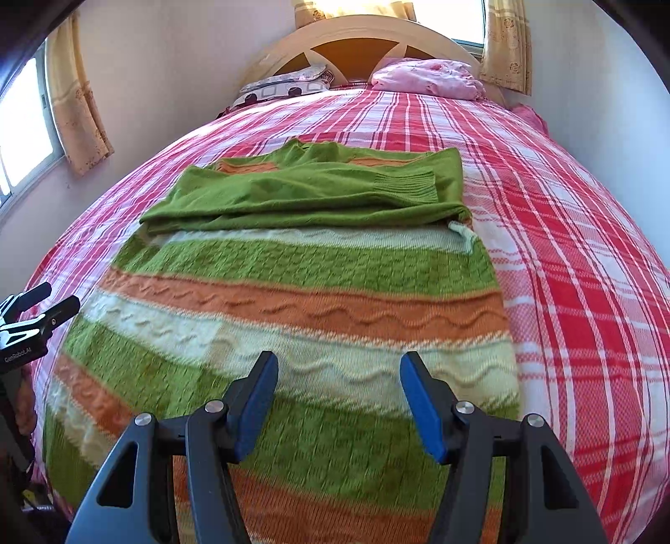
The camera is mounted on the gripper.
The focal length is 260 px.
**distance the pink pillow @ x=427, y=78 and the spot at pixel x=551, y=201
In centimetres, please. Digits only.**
110.5

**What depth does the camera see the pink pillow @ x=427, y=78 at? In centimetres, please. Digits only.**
87.3

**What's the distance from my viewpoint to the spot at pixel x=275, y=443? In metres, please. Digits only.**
0.105

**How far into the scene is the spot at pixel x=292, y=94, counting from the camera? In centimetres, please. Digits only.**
113.4

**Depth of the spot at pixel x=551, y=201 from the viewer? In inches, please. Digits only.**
9.6

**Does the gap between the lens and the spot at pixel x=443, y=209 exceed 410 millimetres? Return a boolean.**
false

